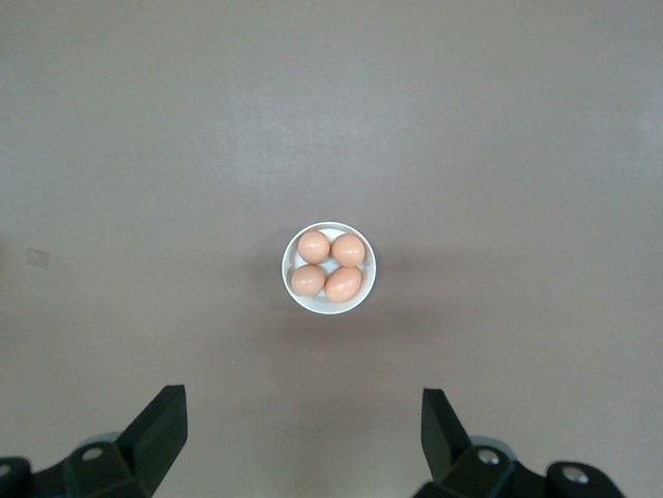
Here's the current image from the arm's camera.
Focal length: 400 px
### Perspective aside, which is larger in reality, the bowl located at (318, 303) or the top egg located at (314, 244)?
bowl

### Tell me the move, in the camera's own directions (left/right, up/down, forward/back), that brings the top egg located at (314, 244) to where the bowl located at (318, 303) is. Answer in cm. Count right and down and forward as positive.
[0.4, 7.7, 2.7]

